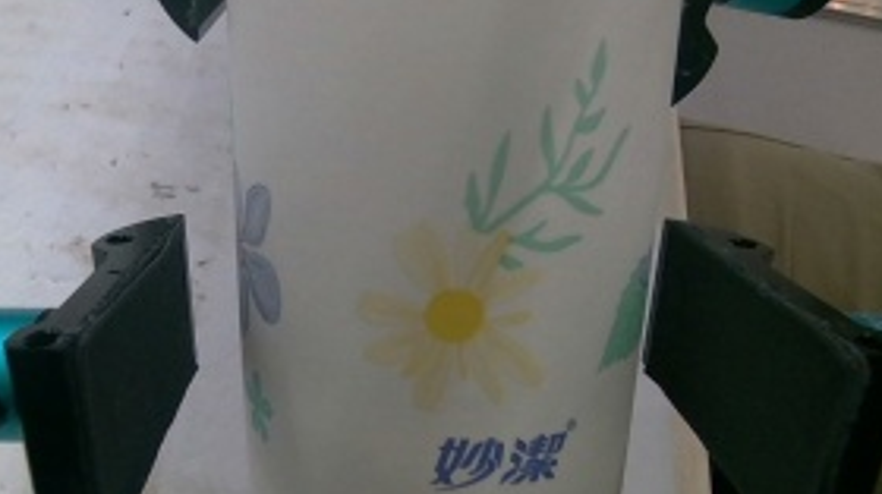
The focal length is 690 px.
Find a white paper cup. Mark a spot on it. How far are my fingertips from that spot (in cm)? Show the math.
Where the fingertips would meet: at (417, 299), depth ≈ 11.4 cm
White paper cup: at (455, 4), depth ≈ 5.6 cm
Ahead = object depth - fingertip depth = 5.6 - 11.4 = -5.8 cm
Right of the fingertips ≈ -0.2 cm
Down from the fingertips ≈ -2.8 cm
Total distance = √(ahead² + right² + down²) = √((-5.8)² + (-0.2)² + (-2.8)²) = 6.4 cm
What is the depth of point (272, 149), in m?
0.071
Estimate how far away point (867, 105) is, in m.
1.068
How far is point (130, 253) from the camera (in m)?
0.094
